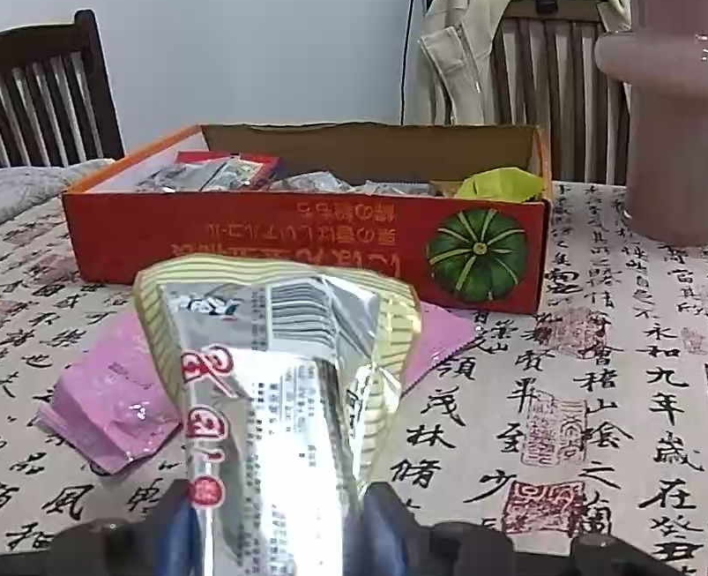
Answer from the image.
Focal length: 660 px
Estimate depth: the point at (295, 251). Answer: roughly 0.403 meters
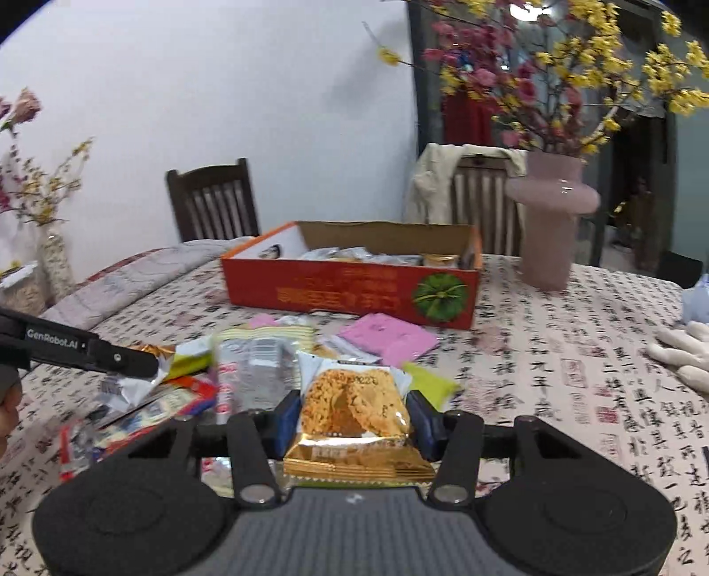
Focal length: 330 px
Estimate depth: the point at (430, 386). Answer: roughly 0.241 meters
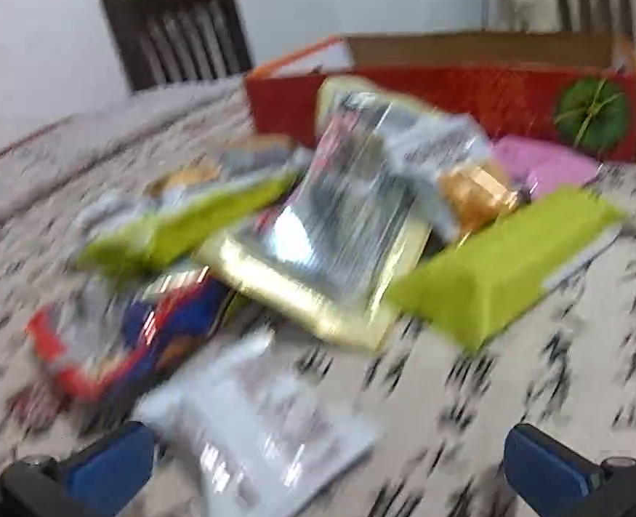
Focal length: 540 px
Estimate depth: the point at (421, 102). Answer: roughly 0.396 meters
